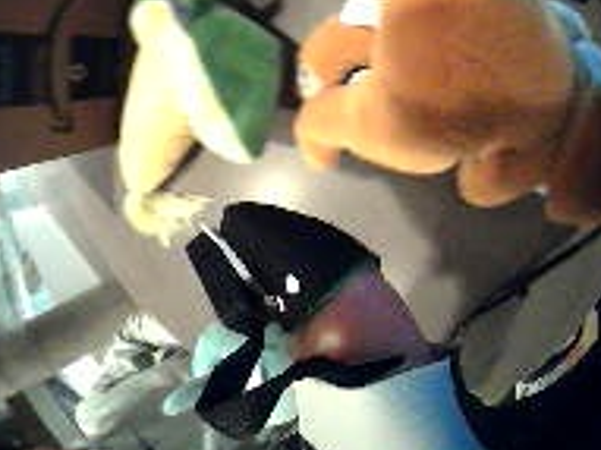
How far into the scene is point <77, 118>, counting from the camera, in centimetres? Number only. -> 17.2
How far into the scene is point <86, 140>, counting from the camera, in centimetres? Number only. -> 19.5
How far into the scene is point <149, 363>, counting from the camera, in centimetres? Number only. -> 62.3
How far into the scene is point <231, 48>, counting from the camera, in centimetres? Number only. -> 10.6
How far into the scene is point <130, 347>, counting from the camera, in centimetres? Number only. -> 59.2
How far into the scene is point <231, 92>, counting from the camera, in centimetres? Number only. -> 11.5
